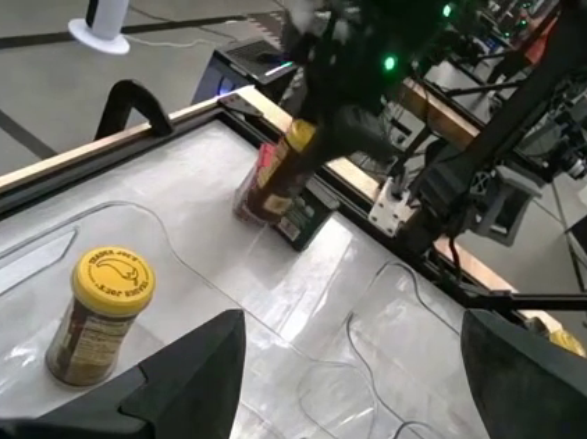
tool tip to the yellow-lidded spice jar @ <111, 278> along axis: 0.158 metres
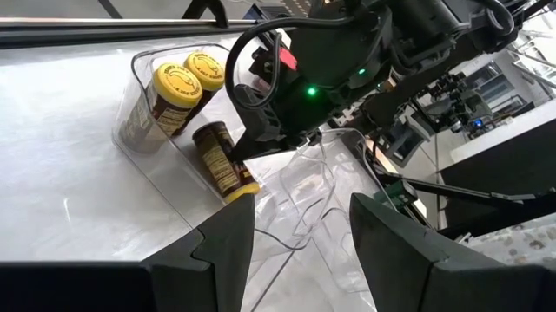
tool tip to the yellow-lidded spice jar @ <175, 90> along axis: 0.177 metres
